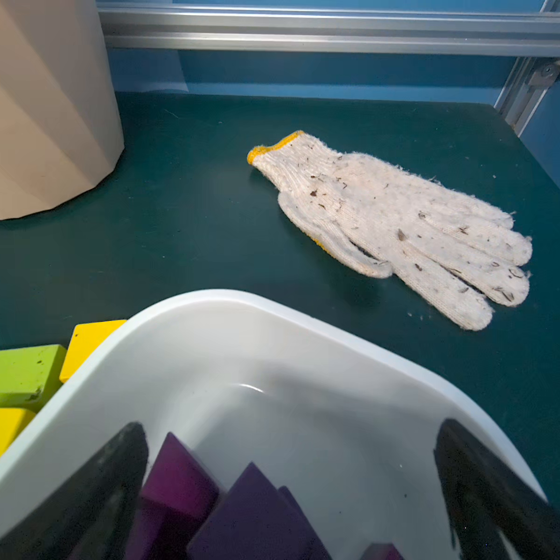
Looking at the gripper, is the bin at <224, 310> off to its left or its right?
Left.
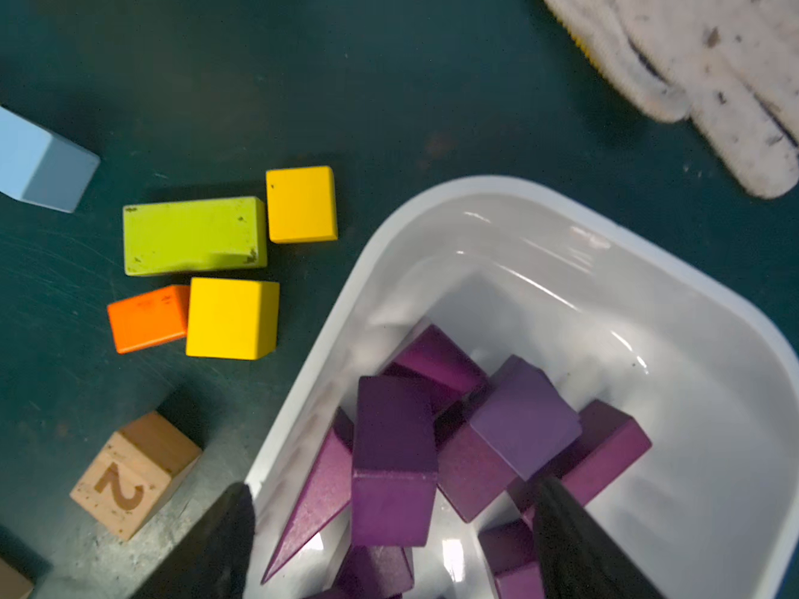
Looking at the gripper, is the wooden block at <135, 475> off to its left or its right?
Left.
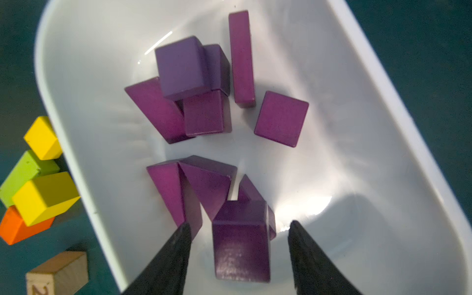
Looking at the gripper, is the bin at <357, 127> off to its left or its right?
Right.
